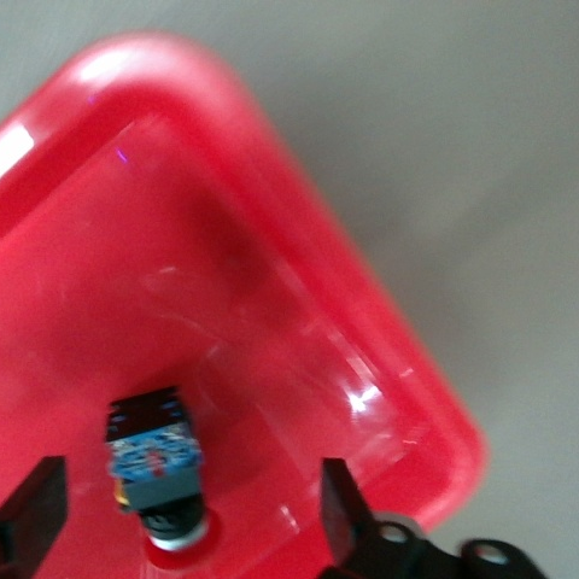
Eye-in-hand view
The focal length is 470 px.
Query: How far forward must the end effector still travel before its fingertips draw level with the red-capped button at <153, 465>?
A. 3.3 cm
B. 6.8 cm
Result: A
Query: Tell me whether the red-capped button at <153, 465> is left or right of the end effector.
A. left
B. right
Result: A
